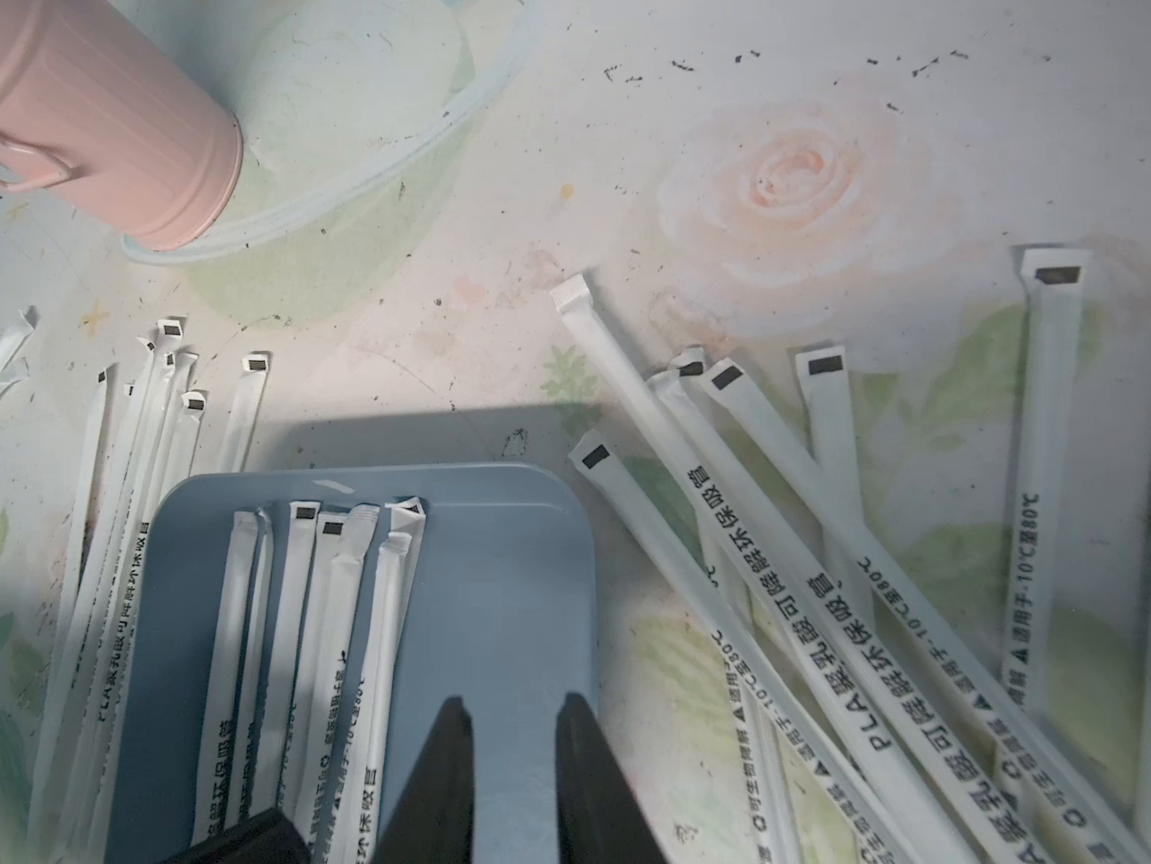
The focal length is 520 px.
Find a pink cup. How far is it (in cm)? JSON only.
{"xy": [52, 90], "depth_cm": 22.2}
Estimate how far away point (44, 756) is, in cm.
26.5
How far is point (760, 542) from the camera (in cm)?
17.0
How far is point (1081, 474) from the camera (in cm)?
15.6
